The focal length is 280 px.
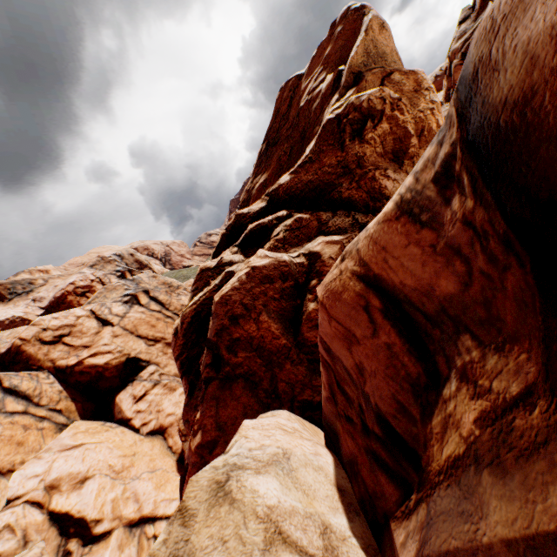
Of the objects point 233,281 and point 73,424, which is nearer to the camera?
point 233,281

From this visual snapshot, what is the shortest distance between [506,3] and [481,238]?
8.75ft

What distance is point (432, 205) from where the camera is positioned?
431 cm

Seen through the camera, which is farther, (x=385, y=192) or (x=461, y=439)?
(x=385, y=192)

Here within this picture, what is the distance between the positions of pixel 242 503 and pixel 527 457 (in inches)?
153

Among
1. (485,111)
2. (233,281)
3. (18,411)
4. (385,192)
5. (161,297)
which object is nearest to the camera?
(485,111)

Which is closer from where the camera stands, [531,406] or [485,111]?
[531,406]

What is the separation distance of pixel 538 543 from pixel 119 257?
88.2 meters

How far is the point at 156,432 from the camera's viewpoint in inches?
789

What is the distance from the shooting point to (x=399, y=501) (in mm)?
4379

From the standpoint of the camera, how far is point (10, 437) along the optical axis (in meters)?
16.8

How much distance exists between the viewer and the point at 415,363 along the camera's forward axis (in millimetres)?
4488

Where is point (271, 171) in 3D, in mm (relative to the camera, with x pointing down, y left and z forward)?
(-7602, 465, 19859)

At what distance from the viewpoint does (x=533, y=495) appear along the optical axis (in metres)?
2.35

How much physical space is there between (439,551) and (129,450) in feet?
66.4

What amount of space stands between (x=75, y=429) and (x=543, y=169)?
2655 centimetres

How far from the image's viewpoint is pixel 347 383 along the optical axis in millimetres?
5793

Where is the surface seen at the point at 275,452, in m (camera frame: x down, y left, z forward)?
(3.41, 0.06, 5.44)

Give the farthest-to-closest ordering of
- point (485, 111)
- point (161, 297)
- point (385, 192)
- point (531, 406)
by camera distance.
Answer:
point (161, 297) > point (385, 192) > point (485, 111) > point (531, 406)

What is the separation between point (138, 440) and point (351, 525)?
19270mm

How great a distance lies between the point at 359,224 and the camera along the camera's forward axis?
12.2 metres

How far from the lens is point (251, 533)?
404cm

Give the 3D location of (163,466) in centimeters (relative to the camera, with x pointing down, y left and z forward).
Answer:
(1136, 699, 1688)
